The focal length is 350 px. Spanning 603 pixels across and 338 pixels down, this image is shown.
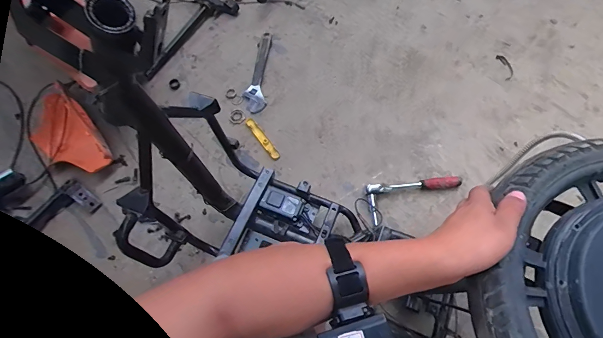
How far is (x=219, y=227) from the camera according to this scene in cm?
86.0

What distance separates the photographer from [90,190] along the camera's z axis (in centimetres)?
85.1

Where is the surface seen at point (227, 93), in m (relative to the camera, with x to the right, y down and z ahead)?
(-0.207, -0.211, 0.973)

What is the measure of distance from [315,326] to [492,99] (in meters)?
0.942

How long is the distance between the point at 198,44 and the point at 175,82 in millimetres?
156

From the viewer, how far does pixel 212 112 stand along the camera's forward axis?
0.621 meters

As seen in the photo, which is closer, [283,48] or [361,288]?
[361,288]

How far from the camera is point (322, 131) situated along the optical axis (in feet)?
3.134

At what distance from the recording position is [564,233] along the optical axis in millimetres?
390

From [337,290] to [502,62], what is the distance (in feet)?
3.387

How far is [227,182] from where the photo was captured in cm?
88.1

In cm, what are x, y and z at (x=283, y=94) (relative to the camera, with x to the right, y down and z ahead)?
(-5.2, -21.7, 101.4)

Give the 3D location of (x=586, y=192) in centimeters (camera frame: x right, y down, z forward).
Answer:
(34.5, 2.9, 42.2)

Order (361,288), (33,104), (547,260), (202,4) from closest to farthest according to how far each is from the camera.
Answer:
1. (361,288)
2. (547,260)
3. (33,104)
4. (202,4)

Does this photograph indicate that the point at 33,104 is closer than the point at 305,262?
No

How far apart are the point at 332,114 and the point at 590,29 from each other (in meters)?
0.887

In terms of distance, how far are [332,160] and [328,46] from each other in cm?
41.2

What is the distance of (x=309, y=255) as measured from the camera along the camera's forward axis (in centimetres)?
34.5

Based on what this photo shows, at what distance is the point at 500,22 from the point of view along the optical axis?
114.1cm

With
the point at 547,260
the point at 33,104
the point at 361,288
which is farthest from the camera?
the point at 33,104

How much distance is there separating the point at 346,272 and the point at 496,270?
16.5cm

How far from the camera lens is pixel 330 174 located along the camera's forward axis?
88.9 centimetres
